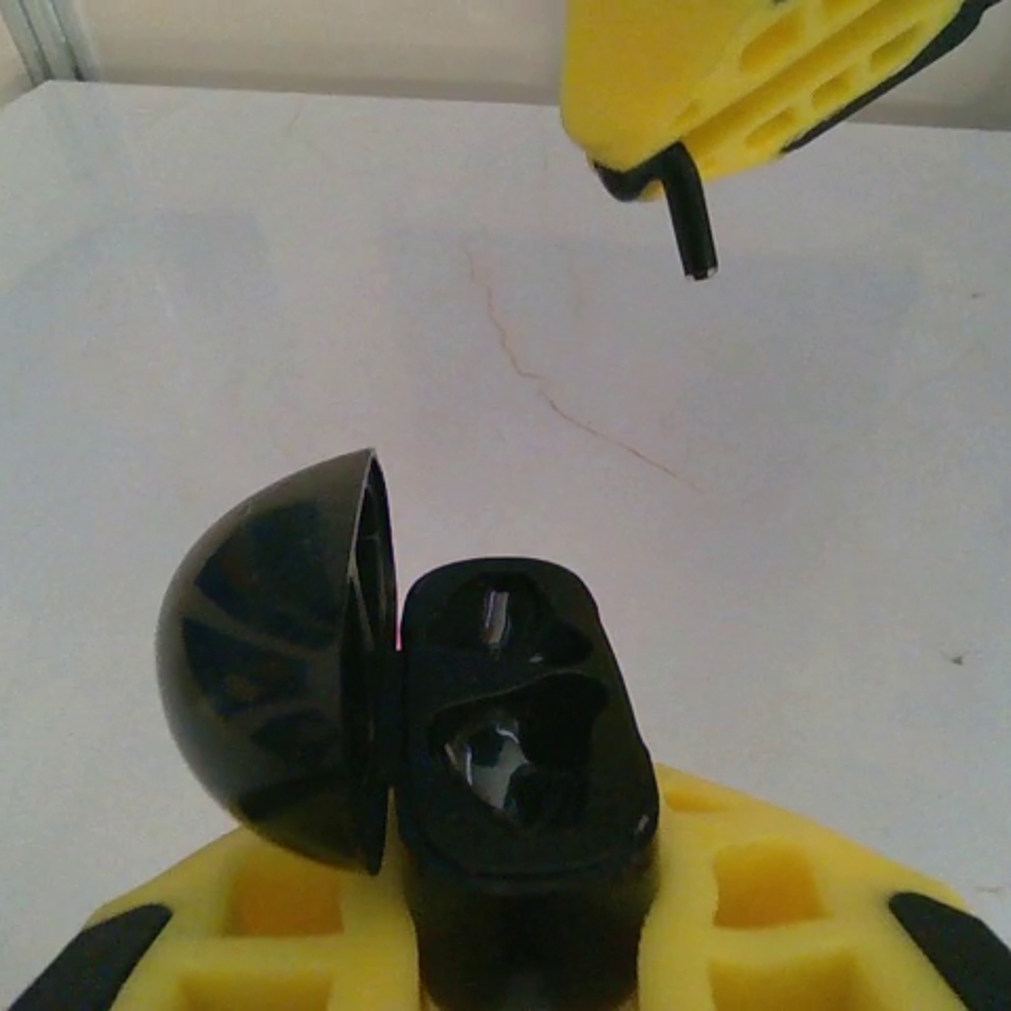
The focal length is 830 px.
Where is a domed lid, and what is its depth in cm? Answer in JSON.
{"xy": [274, 643], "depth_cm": 6.0}
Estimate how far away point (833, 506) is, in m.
0.26
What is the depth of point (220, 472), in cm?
28.8
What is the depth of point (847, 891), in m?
0.06
